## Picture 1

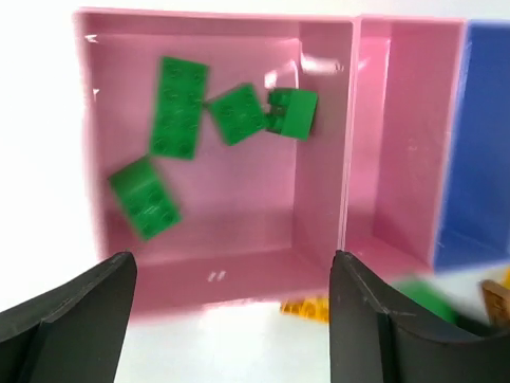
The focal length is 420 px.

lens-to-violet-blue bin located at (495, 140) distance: 13.0 inches
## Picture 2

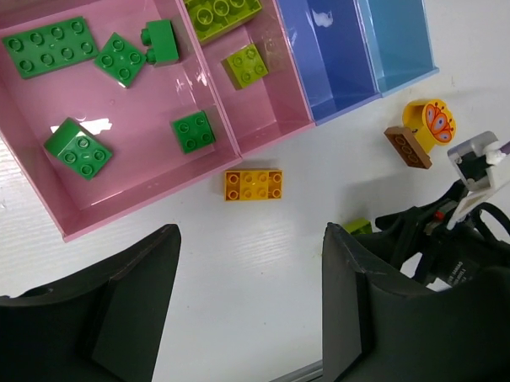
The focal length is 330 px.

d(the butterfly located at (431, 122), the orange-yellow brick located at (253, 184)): 9.1 inches
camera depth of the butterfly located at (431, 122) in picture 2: 15.6 inches
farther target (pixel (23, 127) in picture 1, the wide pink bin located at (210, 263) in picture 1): the wide pink bin located at (210, 263) in picture 1
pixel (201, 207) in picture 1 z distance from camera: 12.0 inches
